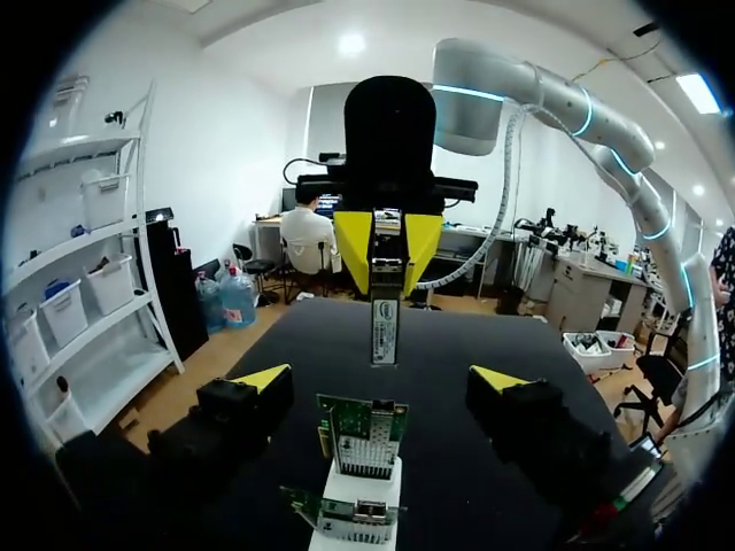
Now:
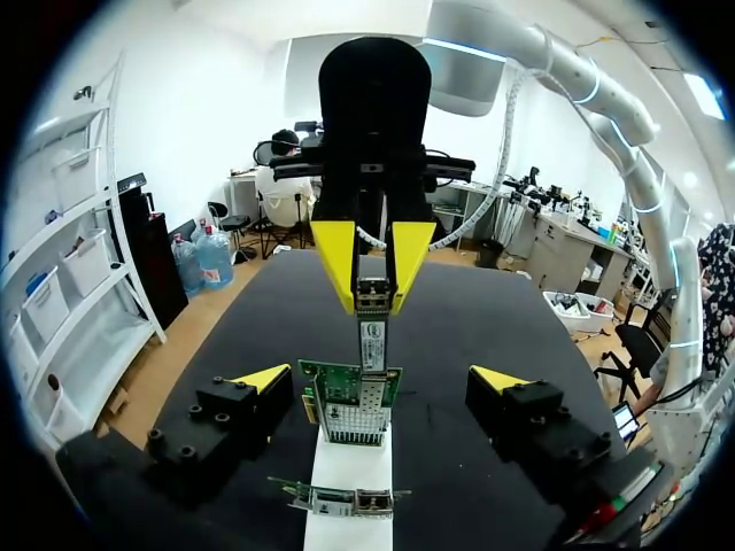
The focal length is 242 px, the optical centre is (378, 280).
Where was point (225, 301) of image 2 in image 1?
[246, 341]
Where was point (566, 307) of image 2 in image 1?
[587, 346]
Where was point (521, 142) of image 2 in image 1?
[535, 184]
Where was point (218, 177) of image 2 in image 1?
[244, 219]
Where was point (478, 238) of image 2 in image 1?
[498, 284]
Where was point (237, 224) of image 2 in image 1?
[260, 268]
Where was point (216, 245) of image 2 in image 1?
[239, 286]
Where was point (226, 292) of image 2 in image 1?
[248, 332]
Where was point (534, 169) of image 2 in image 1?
[550, 210]
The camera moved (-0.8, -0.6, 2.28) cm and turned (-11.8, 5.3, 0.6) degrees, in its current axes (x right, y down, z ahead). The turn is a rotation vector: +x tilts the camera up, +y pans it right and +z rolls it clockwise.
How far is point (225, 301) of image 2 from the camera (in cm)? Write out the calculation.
Same point in image 1: (246, 341)
Lens distortion: too large to triangulate
Depth by eye: about 150.5 cm
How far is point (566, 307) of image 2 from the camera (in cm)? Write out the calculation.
Same point in image 1: (587, 346)
Lens distortion: too large to triangulate
Depth by eye: about 146.8 cm
